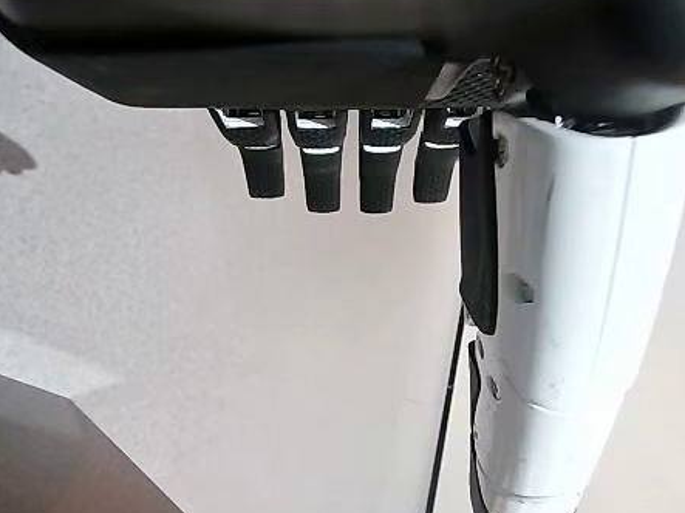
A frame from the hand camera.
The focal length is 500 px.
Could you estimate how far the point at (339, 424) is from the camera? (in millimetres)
1126 mm
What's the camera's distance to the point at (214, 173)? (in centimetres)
79.2 cm
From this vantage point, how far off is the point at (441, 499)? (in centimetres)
145.1 cm
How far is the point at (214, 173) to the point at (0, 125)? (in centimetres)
28.9 cm
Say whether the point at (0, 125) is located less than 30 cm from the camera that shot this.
nope
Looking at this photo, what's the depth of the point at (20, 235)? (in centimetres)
59.4 cm
